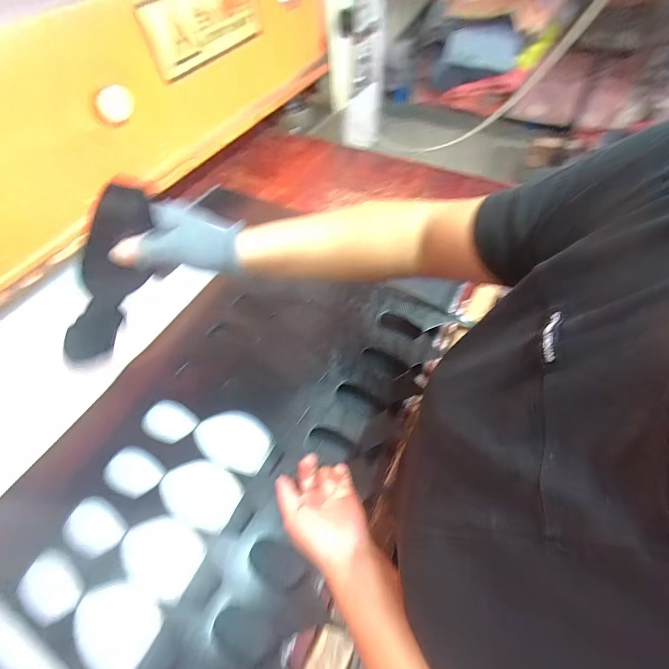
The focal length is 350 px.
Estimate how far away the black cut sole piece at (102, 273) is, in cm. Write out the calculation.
Endpoints: (128, 186), (92, 360)
Physical size ~ 17.1 cm
Size in the image = sqrt((128 - 92)**2 + (360 - 186)**2) = 178 px
Distance = focal length * physical size / size in the image = 350 * 17.1 / 178 = 33.6 cm
